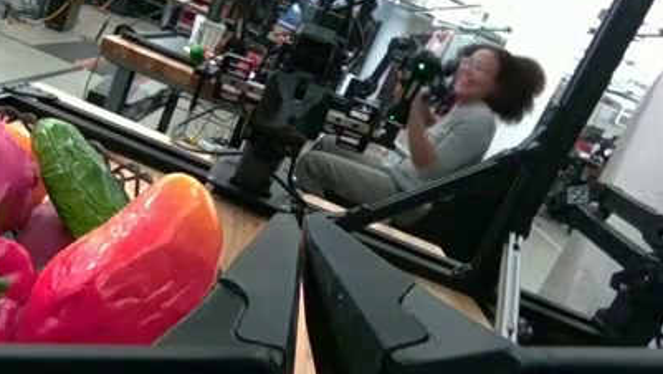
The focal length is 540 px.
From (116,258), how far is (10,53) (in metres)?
4.466

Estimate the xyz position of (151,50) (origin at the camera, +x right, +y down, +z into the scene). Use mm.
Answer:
(-625, -473, 1767)

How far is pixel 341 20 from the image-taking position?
0.657 m

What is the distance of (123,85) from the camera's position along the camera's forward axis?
1.891 m

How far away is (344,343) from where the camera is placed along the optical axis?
0.249ft

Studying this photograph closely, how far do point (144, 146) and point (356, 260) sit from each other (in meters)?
0.758

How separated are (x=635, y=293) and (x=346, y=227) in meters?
0.425

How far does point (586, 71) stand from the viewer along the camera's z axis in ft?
2.456

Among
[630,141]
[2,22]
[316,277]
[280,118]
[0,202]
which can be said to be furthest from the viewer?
[2,22]

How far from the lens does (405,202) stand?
0.780m

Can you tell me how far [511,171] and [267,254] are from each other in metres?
0.749

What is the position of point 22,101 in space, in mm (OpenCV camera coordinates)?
(-438, -120, 701)

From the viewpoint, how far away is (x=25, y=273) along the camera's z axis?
24.2cm

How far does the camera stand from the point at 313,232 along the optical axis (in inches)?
3.78

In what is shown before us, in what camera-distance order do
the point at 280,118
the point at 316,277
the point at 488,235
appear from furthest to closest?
the point at 488,235 → the point at 280,118 → the point at 316,277

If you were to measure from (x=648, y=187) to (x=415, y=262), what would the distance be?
2.771 metres

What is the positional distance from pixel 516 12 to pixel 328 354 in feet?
18.516

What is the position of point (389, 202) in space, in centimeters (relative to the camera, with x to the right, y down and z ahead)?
(7.9, 2.1, 78.1)

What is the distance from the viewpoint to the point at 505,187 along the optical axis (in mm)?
798

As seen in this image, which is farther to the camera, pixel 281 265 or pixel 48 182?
pixel 48 182

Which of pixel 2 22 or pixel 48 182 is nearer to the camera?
pixel 48 182

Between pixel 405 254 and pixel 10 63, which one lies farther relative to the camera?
pixel 10 63

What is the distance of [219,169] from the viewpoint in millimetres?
780
